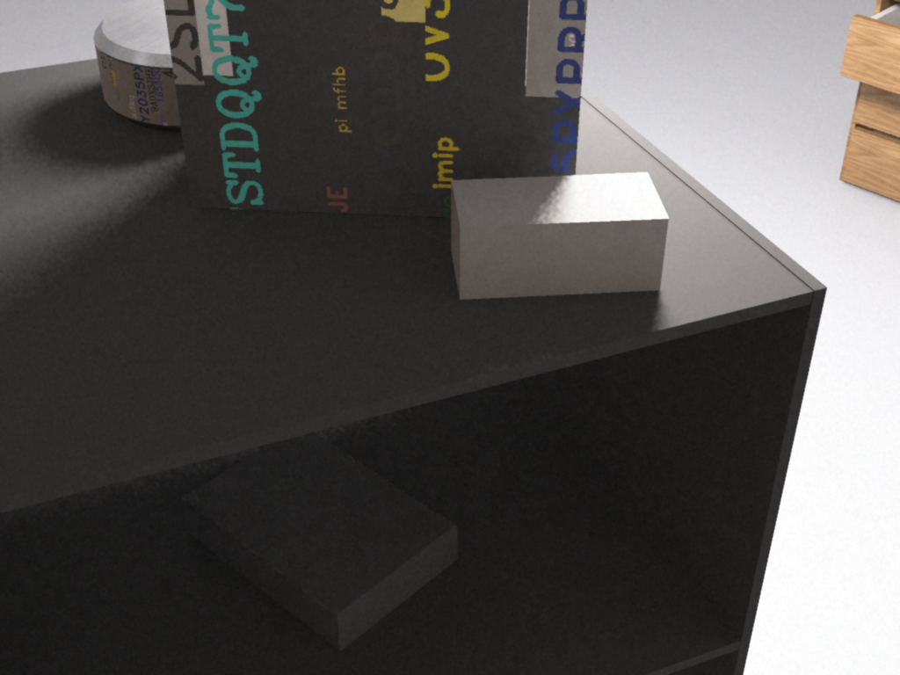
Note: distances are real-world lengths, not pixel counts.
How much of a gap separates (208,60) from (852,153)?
1313mm

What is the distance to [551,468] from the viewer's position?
617mm

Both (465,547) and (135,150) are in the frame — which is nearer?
(135,150)

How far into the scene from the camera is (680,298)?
16.47 inches

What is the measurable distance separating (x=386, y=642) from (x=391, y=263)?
7.12 inches

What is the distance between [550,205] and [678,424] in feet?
0.53

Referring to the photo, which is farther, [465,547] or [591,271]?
[465,547]

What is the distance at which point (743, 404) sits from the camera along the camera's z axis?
48.1 centimetres

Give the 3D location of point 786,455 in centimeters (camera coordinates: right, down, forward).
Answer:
(12.8, 4.5, 46.7)

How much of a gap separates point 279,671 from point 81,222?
20.2 cm

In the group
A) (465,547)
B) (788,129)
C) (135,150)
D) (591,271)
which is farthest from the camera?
(788,129)

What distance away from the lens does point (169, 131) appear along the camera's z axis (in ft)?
1.71

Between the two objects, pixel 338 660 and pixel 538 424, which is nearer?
pixel 338 660

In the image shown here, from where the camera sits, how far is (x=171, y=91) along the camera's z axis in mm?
506

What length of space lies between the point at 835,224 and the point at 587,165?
112.6cm

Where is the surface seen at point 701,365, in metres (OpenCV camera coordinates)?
(0.104, 0.011, 0.504)

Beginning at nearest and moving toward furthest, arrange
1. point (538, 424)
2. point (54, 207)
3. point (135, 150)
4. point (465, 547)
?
point (54, 207) < point (135, 150) < point (465, 547) < point (538, 424)

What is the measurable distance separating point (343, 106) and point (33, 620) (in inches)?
10.59

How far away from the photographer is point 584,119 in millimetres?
532

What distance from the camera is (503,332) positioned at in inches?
15.81

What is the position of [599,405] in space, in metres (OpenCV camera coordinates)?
(0.074, 0.034, 0.606)

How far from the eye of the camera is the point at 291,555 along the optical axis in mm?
536

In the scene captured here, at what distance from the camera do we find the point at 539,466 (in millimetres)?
618
